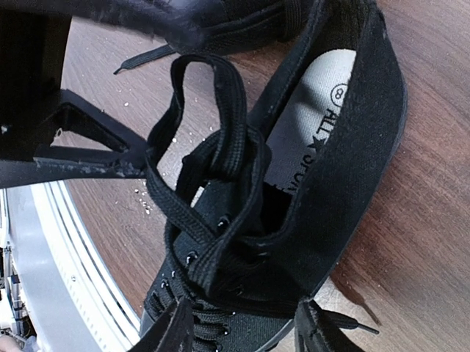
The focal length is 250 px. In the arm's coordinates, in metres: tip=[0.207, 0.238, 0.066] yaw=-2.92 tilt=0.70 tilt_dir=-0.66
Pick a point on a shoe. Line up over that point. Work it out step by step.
Shoe: at (341, 69)
Going straight down, the gripper lands at: (242, 307)
Offset right in the image ≈ 0.042 m
Offset up in the image ≈ 0.106 m
Image right, in the arm's axes = (cos(yaw), sin(yaw)) = (cos(-2.92), sin(-2.92)) = (-0.976, -0.220)
Image up, in the arm's axes = (-sin(yaw), cos(yaw)) = (0.220, -0.976)
Move = offset right * image right + offset up * image up = 0.042 * (-0.976, -0.220) + 0.106 * (0.220, -0.976) = (-0.018, -0.113) m
Goal = tip + move = (0.207, 0.238) + (-0.018, -0.113) = (0.189, 0.125) m
Length of the move = sqrt((-0.018)^2 + (-0.113)^2) = 0.114 m
Lined up before moving (within 0.02 m)? 0.114 >= 0.02, so no
